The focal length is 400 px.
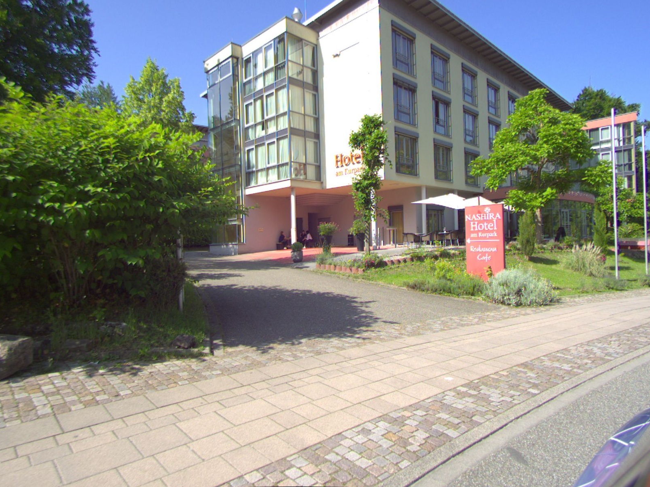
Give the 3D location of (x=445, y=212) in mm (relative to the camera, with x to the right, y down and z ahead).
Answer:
(8235, -2035, 28134)

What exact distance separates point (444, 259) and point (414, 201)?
33.6 ft

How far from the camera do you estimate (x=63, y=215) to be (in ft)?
14.8

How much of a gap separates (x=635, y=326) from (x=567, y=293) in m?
4.82

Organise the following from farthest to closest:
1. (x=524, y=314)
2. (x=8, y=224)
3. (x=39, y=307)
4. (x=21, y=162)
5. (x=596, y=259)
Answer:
(x=596, y=259) → (x=524, y=314) → (x=39, y=307) → (x=8, y=224) → (x=21, y=162)

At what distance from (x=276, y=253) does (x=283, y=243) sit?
4.62 metres

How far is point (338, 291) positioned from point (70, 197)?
708 centimetres

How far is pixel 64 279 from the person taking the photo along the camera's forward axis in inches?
217

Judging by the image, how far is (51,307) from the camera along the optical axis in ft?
17.8

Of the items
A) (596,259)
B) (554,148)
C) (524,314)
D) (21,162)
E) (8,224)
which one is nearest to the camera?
(21,162)

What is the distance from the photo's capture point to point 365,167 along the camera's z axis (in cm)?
1616

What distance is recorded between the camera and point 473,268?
12435 millimetres

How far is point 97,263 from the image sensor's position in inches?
223

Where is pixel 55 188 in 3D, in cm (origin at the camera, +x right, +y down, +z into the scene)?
(-297, -58, 425)

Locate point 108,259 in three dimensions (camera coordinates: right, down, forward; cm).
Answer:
(-280, 20, 505)

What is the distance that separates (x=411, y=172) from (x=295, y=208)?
9175 millimetres

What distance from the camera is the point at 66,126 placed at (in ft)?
16.0

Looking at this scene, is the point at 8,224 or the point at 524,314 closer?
the point at 8,224

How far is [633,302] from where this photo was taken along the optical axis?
1074cm

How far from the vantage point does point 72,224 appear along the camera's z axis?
4.79m

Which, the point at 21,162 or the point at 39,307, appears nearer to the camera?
the point at 21,162

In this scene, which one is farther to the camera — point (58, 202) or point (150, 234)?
point (150, 234)

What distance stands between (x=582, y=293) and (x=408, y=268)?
506 cm
